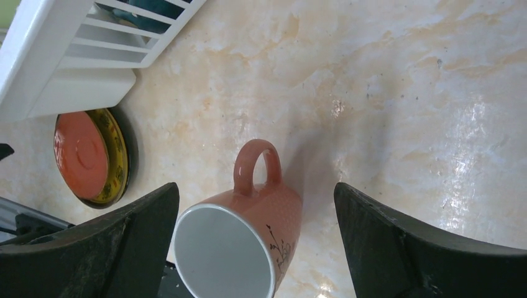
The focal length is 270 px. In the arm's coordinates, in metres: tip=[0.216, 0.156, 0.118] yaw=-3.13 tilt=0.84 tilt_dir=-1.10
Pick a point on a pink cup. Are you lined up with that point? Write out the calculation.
Pink cup: pixel (237, 231)
Where the gripper would land if it went straight down: (310, 159)
Gap right in the picture: about -0.021 m
Gap up in the picture: about -0.035 m
Picture right, in the arm's axes = (cos(yaw), sin(yaw)) = (cos(-3.13), sin(-3.13)) = (-1.000, -0.012)
Picture up, in the arm's axes = (-sin(yaw), cos(yaw)) = (0.012, -1.000)
Move = gap right * picture right + gap up * picture up = -0.021 * (-1.000, -0.012) + (-0.035) * (0.012, -1.000) = (0.021, 0.035) m
Goal = tip + move = (0.216, 0.156) + (0.021, 0.035) = (0.237, 0.191) m
Distance to move = sqrt(0.021^2 + 0.035^2) = 0.041 m
Lined up (within 0.02 m)? 0.041 >= 0.02, so no
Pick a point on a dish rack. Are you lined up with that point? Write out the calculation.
Dish rack: pixel (72, 52)
Where the gripper would land if it went straight down: (310, 159)
Gap right in the picture: about -0.162 m
Gap up in the picture: about 0.088 m
Picture right, in the arm's axes = (cos(yaw), sin(yaw)) = (cos(-3.13), sin(-3.13)) = (-1.000, -0.012)
Picture up, in the arm's axes = (-sin(yaw), cos(yaw)) = (0.012, -1.000)
Move = gap right * picture right + gap up * picture up = -0.162 * (-1.000, -0.012) + 0.088 * (0.012, -1.000) = (0.163, -0.086) m
Goal = tip + move = (0.216, 0.156) + (0.163, -0.086) = (0.379, 0.070) m
Distance to move = sqrt(0.163^2 + (-0.086)^2) = 0.184 m
Lined up (within 0.02 m)? 0.184 >= 0.02, so no
